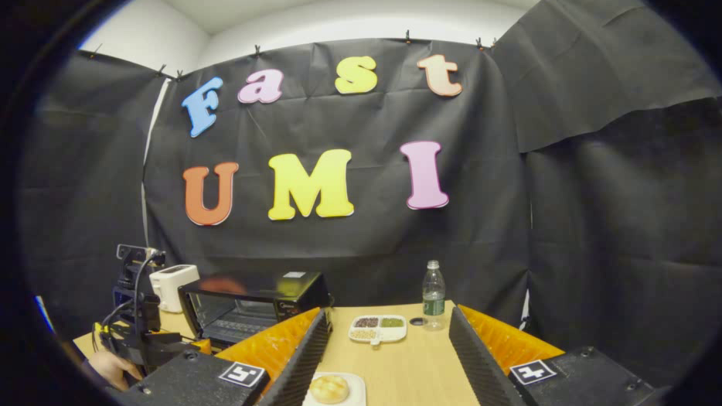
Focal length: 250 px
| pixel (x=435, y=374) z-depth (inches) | 14.8 |
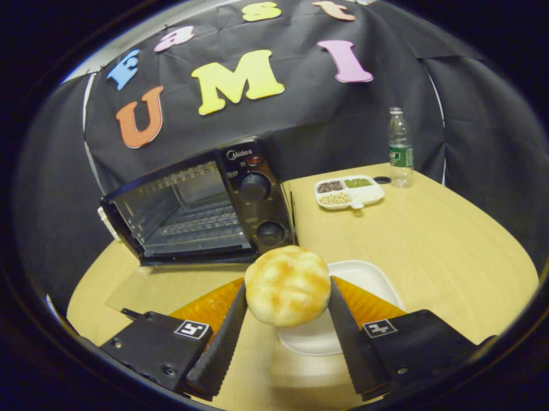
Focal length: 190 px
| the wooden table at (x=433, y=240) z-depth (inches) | 8.2 |
